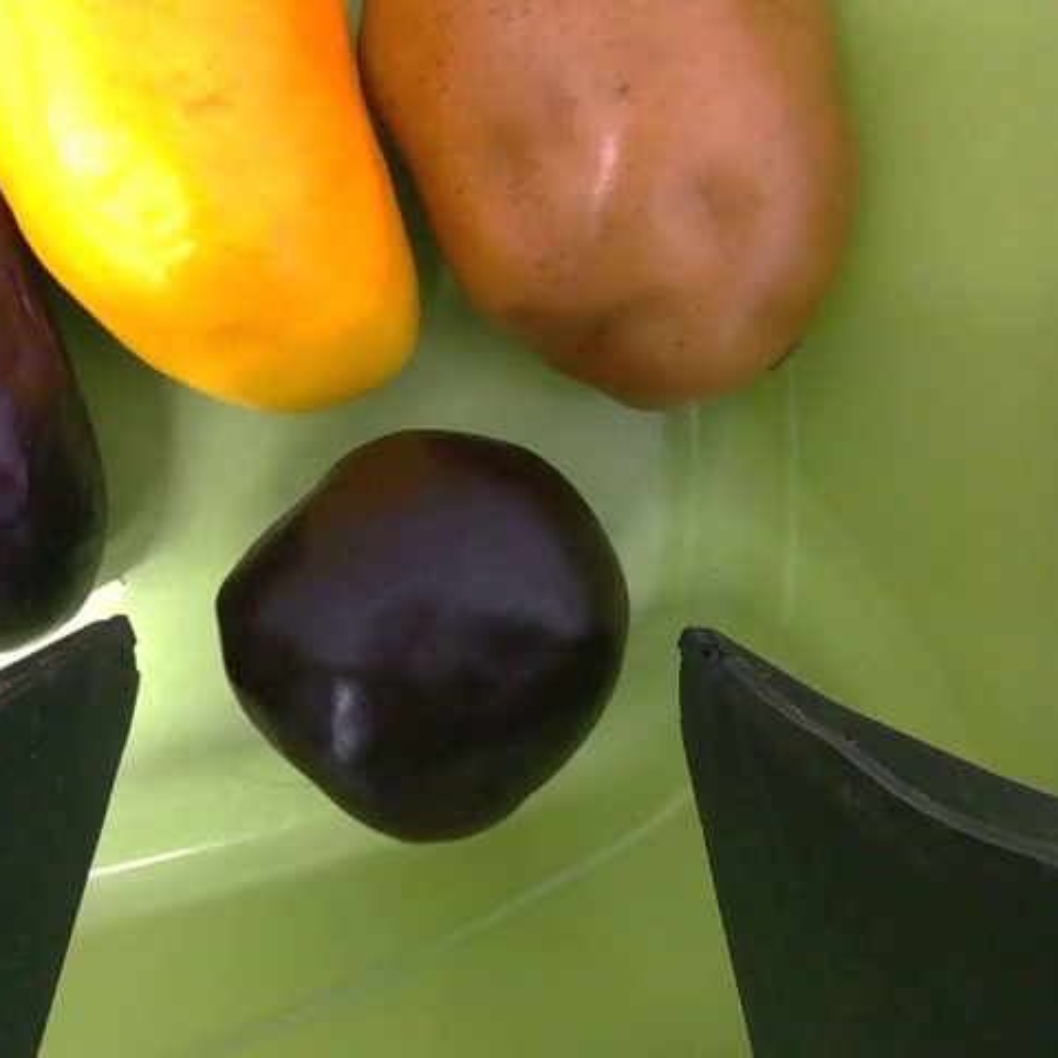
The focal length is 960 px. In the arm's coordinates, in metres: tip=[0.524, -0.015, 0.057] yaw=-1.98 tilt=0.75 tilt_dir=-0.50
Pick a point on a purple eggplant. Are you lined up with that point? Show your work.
Purple eggplant: at (422, 600)
Where the gripper would land if lowered straight down: (399, 644)
Gap right in the image ≈ 0.003 m
Gap up in the image ≈ 0.009 m
Image right, in the arm's axes = (cos(yaw), sin(yaw)) = (cos(-1.98), sin(-1.98)) = (-0.398, -0.917)
Image up, in the arm's axes = (-sin(yaw), cos(yaw)) = (0.917, -0.398)
Move = gap right × image right + gap up × image up = 0.003 × (-0.398, -0.917) + 0.009 × (0.917, -0.398) = (0.007, -0.006) m
New position = tip + move = (0.524, -0.015) + (0.007, -0.006) = (0.531, -0.021) m
Length of the move = √(0.007² + (-0.006)²) = 0.009 m
Lined up (within 0.02 m)? 0.009 < 0.02, so yes
